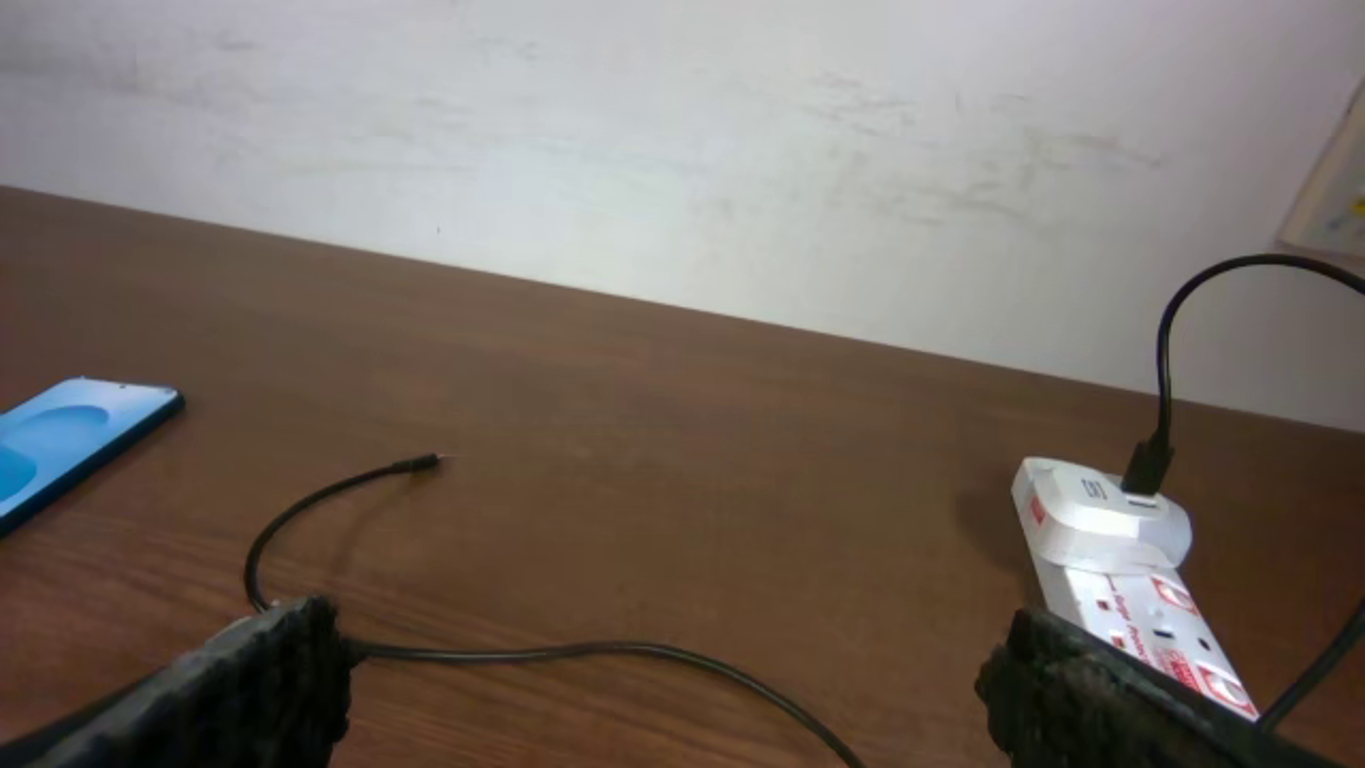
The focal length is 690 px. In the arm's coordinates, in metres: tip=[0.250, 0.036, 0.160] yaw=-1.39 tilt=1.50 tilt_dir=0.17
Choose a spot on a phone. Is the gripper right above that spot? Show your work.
Phone: at (67, 444)
Going straight down, the gripper lands: below the picture
Offset right in the picture ~ -0.312 m
Offset up in the picture ~ 0.236 m
Picture right, in the arm's axes = (cos(yaw), sin(yaw)) = (cos(-1.39), sin(-1.39)) = (0.180, -0.984)
Picture up, in the arm's axes = (-sin(yaw), cos(yaw)) = (0.984, 0.180)
Move = offset right * picture right + offset up * picture up = -0.312 * (0.180, -0.984) + 0.236 * (0.984, 0.180) = (0.176, 0.349) m
Target = tip + move = (0.250, 0.036) + (0.176, 0.349) = (0.426, 0.385) m
Distance to move = sqrt(0.176**2 + 0.349**2) = 0.391 m
Lined up (within 0.02 m)? 0.391 >= 0.02, so no
